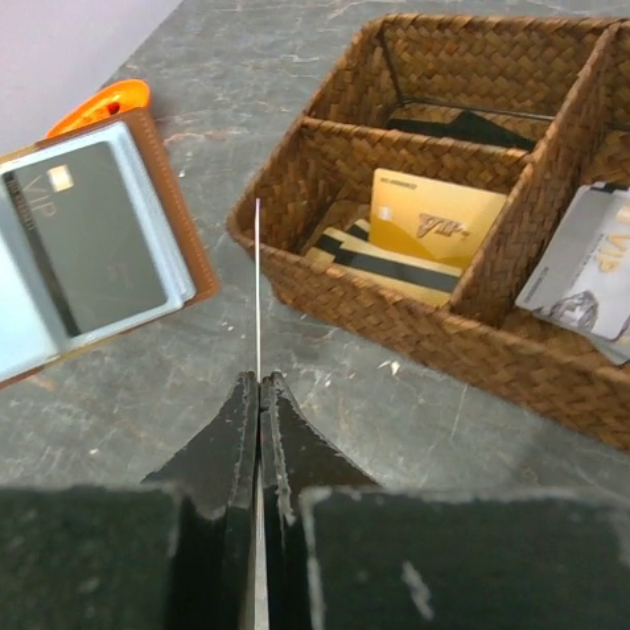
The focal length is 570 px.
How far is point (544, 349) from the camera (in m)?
0.23
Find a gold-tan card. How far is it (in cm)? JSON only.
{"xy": [435, 217], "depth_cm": 34.2}
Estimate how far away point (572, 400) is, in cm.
25.2
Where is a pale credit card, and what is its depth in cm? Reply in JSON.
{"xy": [617, 231], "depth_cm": 31.2}
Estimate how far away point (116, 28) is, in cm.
71.9
